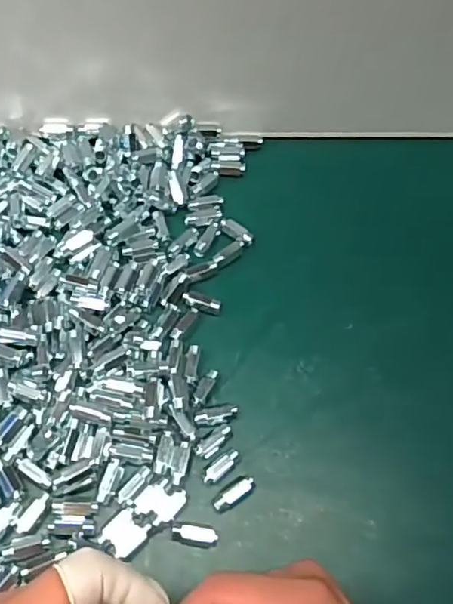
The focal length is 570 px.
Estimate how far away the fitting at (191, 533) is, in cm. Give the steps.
Edge pixels: (171, 530), (218, 539)
Real size: about 2.9 cm
Size in the image = sqrt((218 - 171)^2 + (539 - 530)^2) = 48 px
Depth = focal length * real size / size in the image = 570 * 2.9 / 48 = 34.4 cm
